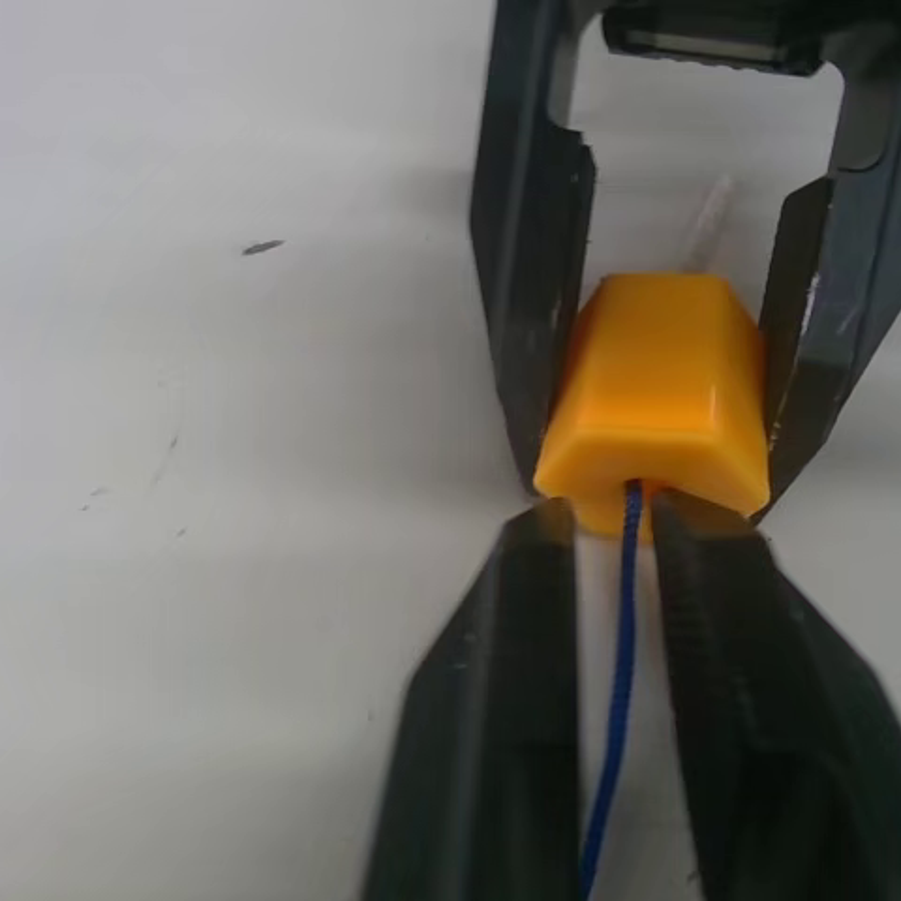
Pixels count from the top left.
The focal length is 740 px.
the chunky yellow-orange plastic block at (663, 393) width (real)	3 cm
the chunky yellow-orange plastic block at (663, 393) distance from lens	9 cm
